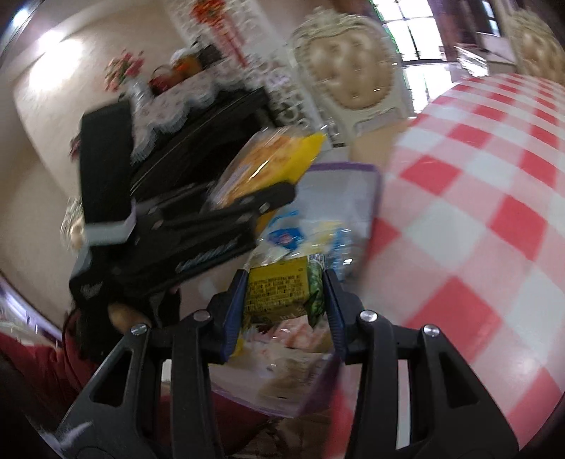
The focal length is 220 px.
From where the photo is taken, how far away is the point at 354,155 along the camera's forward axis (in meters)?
0.792

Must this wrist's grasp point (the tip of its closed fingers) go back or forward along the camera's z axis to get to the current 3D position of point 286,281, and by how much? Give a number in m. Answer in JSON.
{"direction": "back", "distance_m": 0.026}

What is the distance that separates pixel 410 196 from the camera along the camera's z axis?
6.91 inches

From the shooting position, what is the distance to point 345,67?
0.699 metres

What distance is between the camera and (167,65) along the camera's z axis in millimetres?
1305

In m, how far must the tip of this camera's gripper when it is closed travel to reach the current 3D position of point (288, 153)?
0.091

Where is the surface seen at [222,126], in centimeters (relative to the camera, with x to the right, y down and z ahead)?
(-48.6, -72.1, 150.4)

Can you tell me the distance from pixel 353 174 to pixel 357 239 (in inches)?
3.62

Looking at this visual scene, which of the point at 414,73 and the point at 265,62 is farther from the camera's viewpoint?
the point at 414,73

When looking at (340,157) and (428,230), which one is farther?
(340,157)

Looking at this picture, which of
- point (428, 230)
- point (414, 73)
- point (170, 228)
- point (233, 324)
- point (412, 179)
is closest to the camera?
point (233, 324)

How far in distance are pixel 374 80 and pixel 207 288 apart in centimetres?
96.6

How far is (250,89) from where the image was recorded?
66.99 inches

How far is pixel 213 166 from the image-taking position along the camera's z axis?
146.4cm

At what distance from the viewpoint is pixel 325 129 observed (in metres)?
1.776

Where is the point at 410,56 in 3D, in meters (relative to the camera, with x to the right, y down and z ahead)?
(2.623, -3.442, 2.989)

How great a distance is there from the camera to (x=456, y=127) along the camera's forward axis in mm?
207

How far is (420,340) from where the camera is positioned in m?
0.061

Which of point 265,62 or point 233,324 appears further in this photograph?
point 265,62

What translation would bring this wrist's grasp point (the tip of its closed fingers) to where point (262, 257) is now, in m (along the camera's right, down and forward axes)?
(-0.037, 0.022, 0.204)

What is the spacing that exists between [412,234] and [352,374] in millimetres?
112

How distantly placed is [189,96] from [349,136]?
1.225 m

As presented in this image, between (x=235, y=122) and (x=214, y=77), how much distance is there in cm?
48.5

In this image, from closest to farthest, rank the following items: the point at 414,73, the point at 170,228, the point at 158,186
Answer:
the point at 170,228 → the point at 158,186 → the point at 414,73

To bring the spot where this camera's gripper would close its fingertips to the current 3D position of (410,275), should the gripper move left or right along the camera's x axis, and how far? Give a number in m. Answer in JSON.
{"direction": "right", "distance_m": 0.085}

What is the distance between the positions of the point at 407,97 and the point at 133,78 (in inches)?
72.74

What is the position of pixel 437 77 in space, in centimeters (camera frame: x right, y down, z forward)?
(254.2, -239.8, 235.2)
